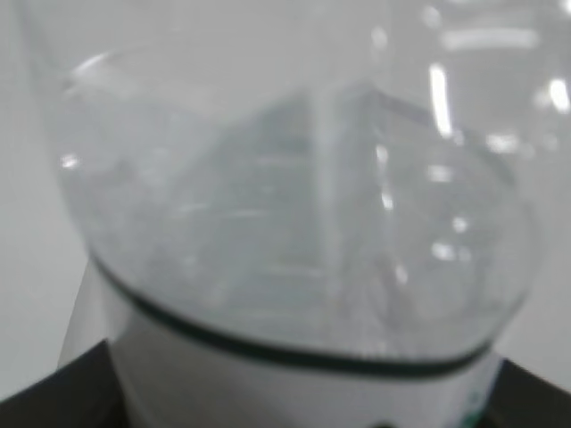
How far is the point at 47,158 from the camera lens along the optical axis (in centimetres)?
40.0

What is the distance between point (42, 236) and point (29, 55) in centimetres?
15.7

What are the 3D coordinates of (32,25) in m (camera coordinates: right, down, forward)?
(-0.219, -0.148, 0.378)

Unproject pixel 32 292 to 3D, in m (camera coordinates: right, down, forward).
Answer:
(-0.224, 0.084, 0.388)

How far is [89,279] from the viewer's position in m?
0.458

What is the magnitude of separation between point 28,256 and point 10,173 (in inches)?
2.91

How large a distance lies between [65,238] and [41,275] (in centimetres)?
4.2

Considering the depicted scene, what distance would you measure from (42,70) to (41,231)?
0.142 meters

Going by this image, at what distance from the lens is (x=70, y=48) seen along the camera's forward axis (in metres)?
0.385

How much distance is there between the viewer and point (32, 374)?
1.282ft

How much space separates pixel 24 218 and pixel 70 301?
0.107 metres

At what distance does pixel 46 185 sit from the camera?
40.0 cm

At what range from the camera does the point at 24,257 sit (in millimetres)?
378

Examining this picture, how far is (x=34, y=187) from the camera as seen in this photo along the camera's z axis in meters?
0.386

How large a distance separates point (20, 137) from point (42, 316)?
0.161 metres

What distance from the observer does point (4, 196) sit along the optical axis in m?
0.356

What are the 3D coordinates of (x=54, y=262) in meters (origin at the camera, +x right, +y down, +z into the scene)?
(-0.218, 0.061, 0.413)

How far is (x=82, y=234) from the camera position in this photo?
0.445 metres
